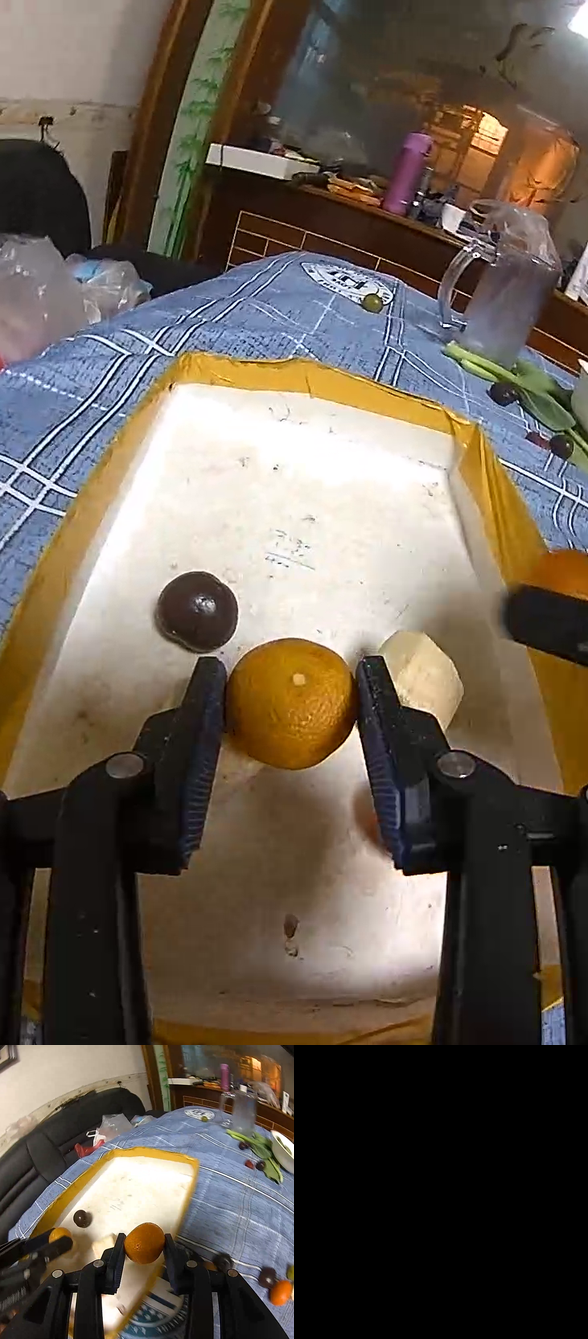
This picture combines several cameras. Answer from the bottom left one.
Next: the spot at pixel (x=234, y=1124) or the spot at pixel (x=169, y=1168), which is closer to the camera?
The spot at pixel (x=169, y=1168)
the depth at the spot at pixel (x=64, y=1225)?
20.5 centimetres
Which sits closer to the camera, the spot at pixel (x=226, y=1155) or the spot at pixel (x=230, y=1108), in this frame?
The spot at pixel (x=226, y=1155)
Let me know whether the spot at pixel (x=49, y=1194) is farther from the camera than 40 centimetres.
No
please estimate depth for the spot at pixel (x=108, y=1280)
6.3 centimetres
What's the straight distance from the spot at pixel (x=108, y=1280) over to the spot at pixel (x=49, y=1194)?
27.3 centimetres
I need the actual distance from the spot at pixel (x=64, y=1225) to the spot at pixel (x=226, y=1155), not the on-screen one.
36.1 centimetres
